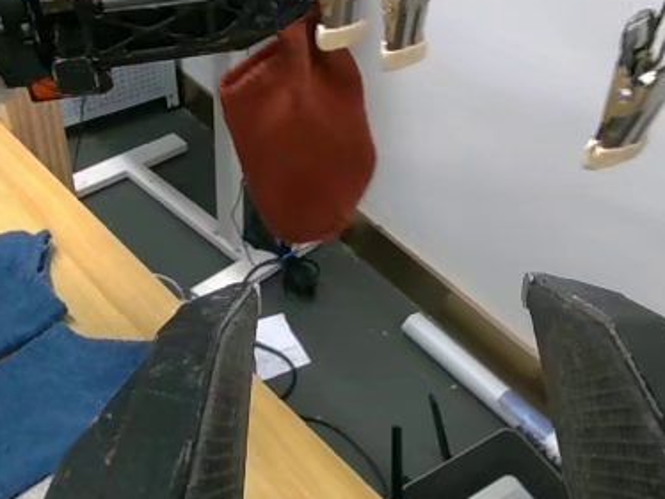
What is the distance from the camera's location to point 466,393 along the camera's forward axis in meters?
1.12

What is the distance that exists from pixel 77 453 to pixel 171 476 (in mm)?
11

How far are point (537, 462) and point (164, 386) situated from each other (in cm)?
104.8

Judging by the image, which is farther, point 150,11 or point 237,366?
point 150,11

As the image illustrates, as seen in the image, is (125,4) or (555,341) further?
(125,4)

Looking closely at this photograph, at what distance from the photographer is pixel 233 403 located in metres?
0.08

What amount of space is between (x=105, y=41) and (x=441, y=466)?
90.3cm

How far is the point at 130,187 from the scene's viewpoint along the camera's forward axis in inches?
58.53

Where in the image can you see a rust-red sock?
(299, 123)

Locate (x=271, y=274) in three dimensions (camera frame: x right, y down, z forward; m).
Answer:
(-0.112, 0.044, 1.285)

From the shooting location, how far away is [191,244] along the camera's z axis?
1.35m

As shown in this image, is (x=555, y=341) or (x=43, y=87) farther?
(x=43, y=87)

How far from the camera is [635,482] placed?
0.228ft

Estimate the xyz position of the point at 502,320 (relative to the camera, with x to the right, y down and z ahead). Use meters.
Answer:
(0.282, 0.117, 1.151)

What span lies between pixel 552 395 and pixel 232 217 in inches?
47.96

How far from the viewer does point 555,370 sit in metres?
0.10

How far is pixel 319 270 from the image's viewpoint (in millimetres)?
1297

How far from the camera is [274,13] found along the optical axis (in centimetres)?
23.5
